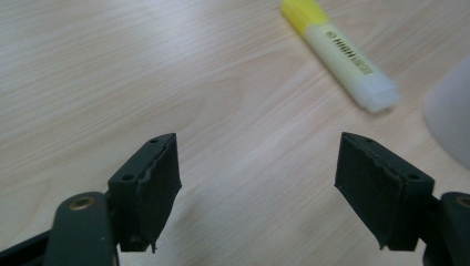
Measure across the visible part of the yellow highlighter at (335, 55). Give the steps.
Real size ≈ 2.4 cm
Edges: (326, 64), (350, 41)
Size in pixels = √((350 − 326)² + (64 − 41)²) = 33 px
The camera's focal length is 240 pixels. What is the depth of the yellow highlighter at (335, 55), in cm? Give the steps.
Depth = focal length × real size / size in pixels = 240 × 2.4 / 33 = 17.5 cm
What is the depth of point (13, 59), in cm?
17.5
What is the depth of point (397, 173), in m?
0.067
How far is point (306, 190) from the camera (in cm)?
13.2
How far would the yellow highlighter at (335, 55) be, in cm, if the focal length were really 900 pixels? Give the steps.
Depth = focal length × real size / size in pixels = 900 × 2.4 / 33 = 65.5 cm
